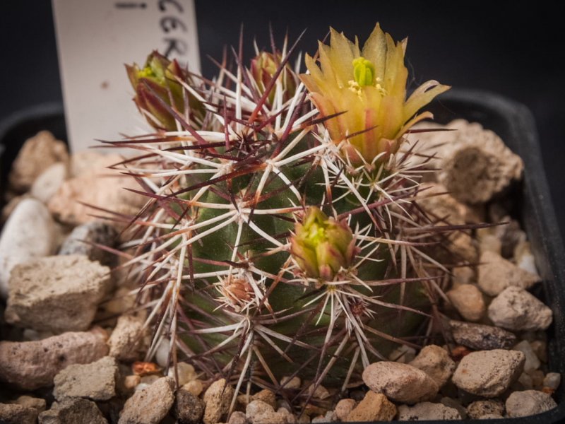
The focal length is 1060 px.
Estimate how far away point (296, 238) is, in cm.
11.0
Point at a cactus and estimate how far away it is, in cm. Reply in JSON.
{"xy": [283, 214], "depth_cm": 12.0}
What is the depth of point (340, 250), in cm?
11.1
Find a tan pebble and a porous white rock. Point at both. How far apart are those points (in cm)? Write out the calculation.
Tan pebble: at (400, 381), depth: about 11.9 cm
Porous white rock: at (470, 160), depth: about 15.9 cm
Gap in the image plane: about 3.1 cm
Depth gap = 15.9 - 11.9 = 4.0 cm
Distance = sqrt(gap in the image plane^2 + depth gap^2) = sqrt(3.1^2 + 4.0^2) = 5.1 cm
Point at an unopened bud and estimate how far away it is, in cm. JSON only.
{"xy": [159, 90], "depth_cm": 13.4}
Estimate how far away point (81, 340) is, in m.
0.14
